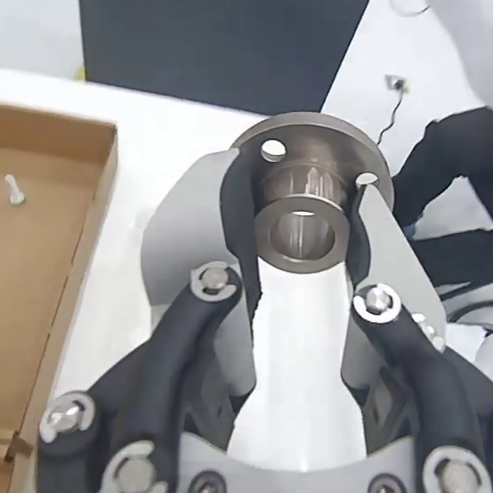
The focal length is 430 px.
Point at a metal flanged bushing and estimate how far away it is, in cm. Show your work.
Location: (309, 159)
Endpoints: (301, 113), (335, 264)
Apparent size = sqrt((335 - 301)^2 + (264 - 113)^2) = 155 px
Real size ≈ 5.0 cm
Depth = focal length * real size / apparent size = 430 * 5.0 / 155 = 13.9 cm
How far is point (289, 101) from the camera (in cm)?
139.8
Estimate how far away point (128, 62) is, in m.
1.26
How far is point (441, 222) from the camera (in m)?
1.65
